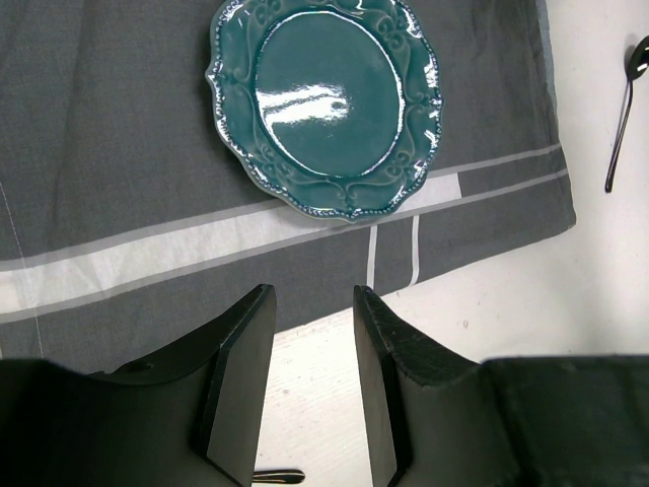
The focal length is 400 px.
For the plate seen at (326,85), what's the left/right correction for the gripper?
Right by 0.5cm.
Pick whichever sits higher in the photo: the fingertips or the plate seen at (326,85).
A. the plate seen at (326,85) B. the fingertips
A
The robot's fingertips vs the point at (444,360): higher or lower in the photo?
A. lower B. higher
B
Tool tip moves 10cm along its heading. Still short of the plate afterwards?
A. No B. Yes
B
